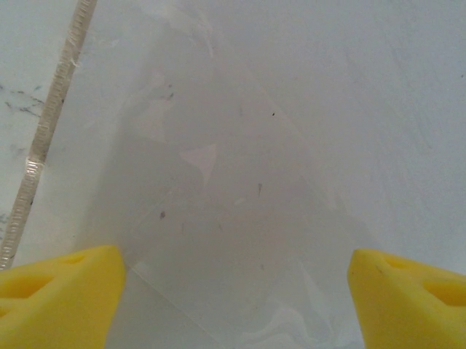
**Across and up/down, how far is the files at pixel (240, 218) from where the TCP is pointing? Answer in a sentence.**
The offset is 0.002 meters right and 0.001 meters up.

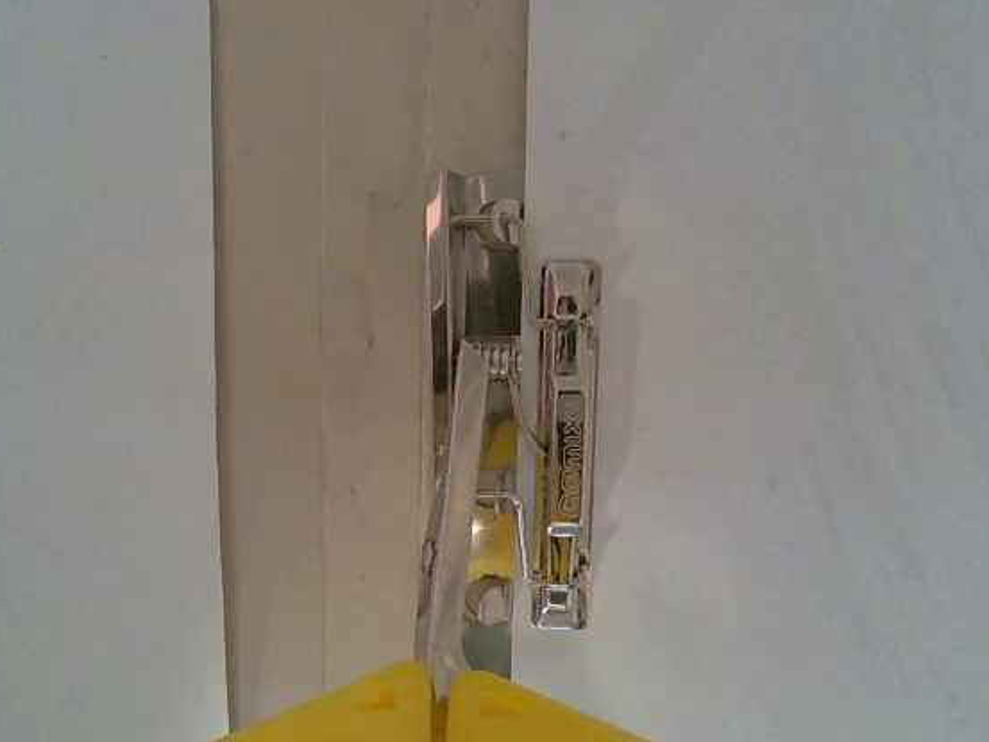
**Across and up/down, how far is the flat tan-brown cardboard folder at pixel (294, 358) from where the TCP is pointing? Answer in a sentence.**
The offset is 0.028 meters left and 0.029 meters up.

